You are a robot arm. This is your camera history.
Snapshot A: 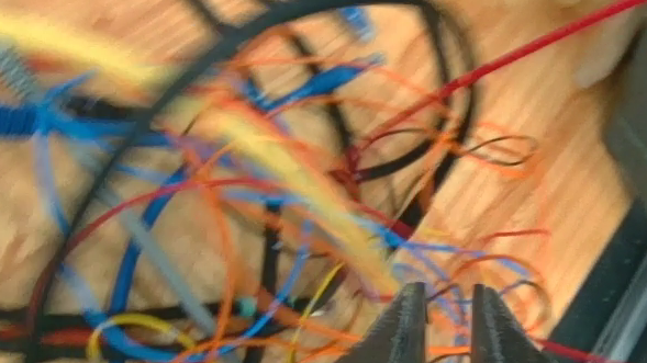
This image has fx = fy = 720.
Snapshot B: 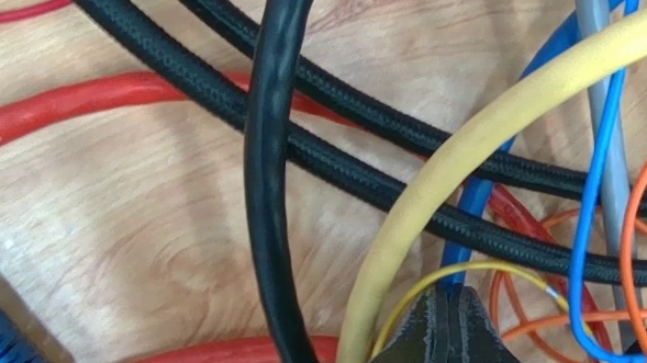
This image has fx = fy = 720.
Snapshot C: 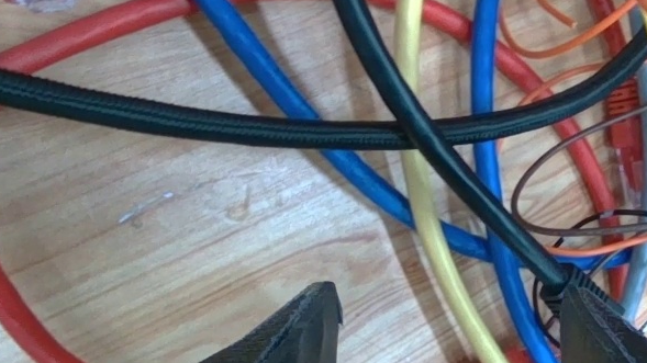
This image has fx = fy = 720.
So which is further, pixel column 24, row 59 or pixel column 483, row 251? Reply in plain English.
It would be pixel column 483, row 251.
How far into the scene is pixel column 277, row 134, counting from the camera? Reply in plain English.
The depth is 5.7 in.
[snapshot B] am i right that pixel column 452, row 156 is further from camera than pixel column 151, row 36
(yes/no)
No.
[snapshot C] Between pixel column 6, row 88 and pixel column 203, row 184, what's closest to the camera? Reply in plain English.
Pixel column 6, row 88 is closer to the camera.
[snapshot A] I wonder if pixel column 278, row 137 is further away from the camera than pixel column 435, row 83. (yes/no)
No.
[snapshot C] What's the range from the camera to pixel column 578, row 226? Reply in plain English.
Its depth is about 8.1 in.
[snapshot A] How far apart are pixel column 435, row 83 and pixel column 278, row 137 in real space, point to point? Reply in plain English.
About 4.1 in, straight-line.
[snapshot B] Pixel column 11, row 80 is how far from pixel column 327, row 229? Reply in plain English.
About 2.5 in.
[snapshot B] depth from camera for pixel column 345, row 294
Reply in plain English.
It's roughly 6.0 in from the lens.
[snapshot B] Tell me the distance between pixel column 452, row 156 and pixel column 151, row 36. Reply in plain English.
Best guess: 2.2 in.
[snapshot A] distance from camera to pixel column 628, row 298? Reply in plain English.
Roughly 15.9 in.
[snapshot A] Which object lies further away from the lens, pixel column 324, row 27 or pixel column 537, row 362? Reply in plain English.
Pixel column 324, row 27, I'd say.
